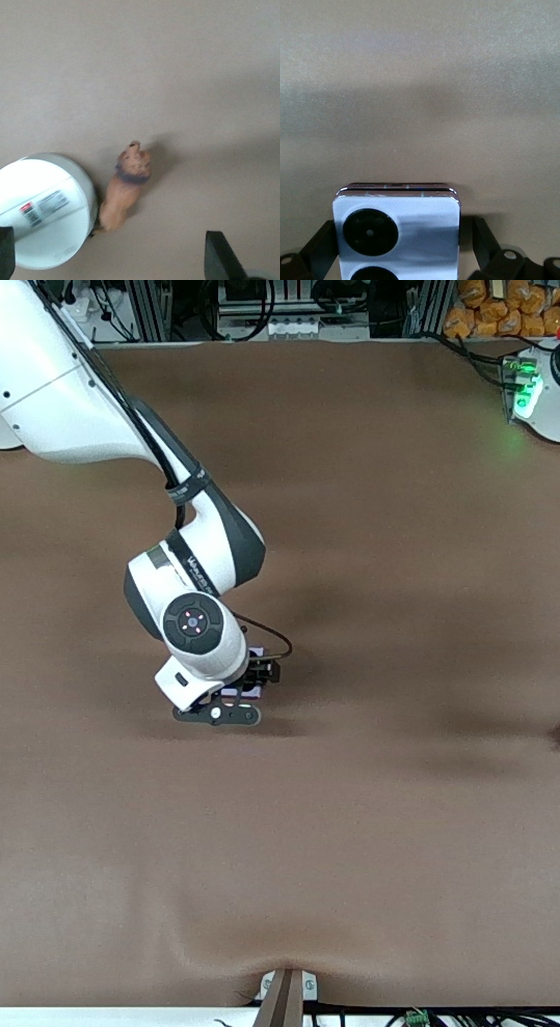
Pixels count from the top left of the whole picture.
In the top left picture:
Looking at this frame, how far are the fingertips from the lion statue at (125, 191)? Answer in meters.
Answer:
0.127m
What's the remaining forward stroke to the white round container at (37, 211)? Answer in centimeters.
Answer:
17.0cm
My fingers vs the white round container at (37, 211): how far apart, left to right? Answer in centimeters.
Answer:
left: 8.8cm
